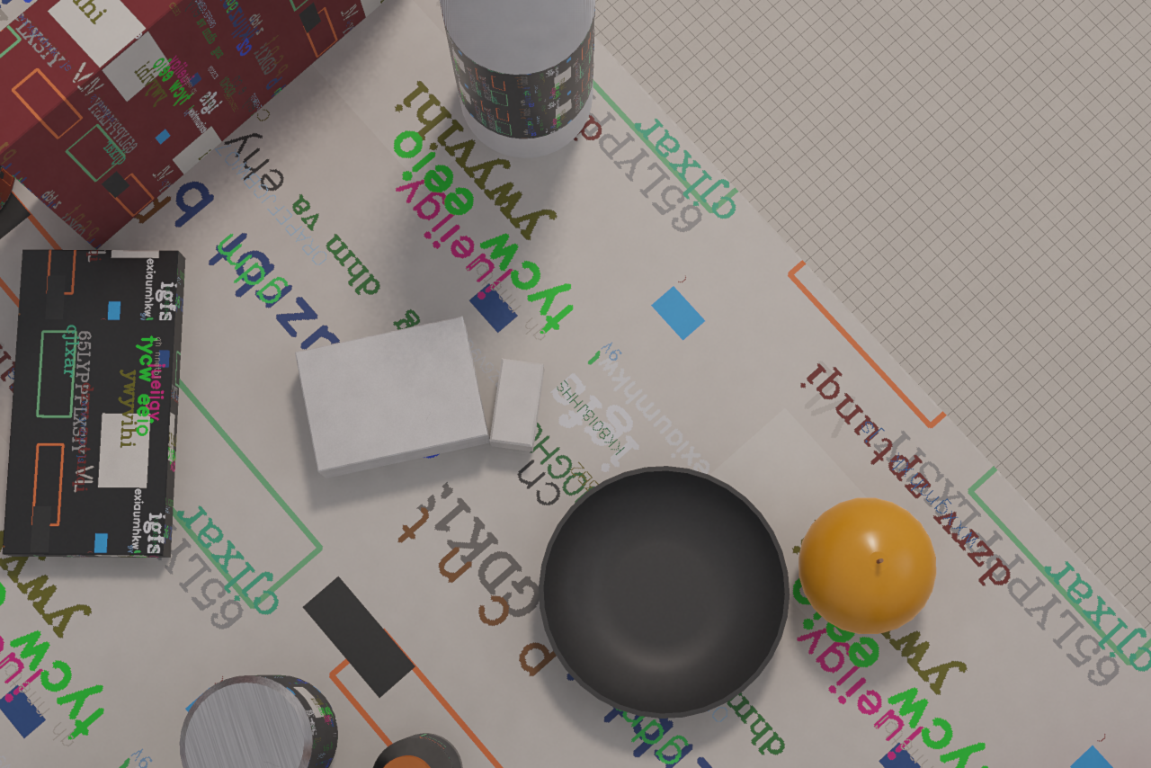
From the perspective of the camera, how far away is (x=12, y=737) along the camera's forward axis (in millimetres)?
1032

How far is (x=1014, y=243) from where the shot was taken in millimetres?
1867

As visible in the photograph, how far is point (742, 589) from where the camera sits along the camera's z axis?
40.89 inches

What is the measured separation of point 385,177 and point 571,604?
304mm

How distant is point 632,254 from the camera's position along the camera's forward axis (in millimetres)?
1084

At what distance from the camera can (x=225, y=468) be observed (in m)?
1.060

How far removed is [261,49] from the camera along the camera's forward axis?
103.0 cm

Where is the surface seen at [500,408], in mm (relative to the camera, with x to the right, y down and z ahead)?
(-47, 15, 1041)

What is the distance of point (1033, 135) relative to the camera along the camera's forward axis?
1.889 metres

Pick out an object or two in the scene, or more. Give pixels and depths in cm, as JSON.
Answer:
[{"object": "bowl", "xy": [664, 592], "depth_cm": 104.3}]

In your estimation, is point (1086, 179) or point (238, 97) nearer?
point (238, 97)

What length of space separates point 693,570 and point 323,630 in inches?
9.25

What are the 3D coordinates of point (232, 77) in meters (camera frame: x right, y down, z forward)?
(-0.213, -0.190, 1.032)

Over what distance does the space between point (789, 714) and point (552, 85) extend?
41.1 cm

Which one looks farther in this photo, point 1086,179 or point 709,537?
point 1086,179

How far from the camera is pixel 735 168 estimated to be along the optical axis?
1.882 m

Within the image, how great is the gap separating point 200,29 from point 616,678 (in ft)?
1.500
